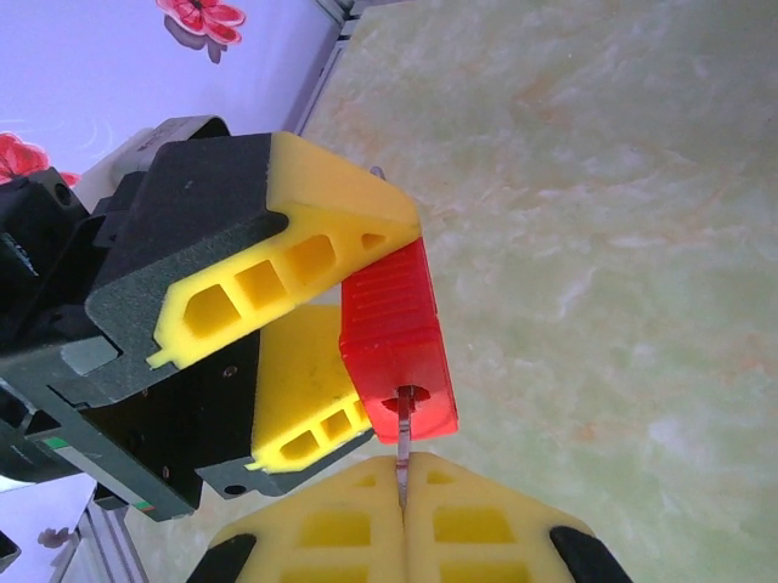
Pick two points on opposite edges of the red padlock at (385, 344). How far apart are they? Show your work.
Actual size ≈ 2.1 cm
Edges: (340, 354), (441, 334)
Size in pixels = √((441 - 340)² + (354 - 334)²) = 103 px
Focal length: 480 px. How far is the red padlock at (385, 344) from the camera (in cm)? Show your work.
Distance = focal length · actual size / size in pixels = 480 · 2.1 / 103 = 9.8 cm
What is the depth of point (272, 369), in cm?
14.2
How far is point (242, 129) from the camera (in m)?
0.63
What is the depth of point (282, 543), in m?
0.06
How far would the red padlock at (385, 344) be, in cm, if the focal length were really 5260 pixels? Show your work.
Distance = focal length · actual size / size in pixels = 5260 · 2.1 / 103 = 107.2 cm
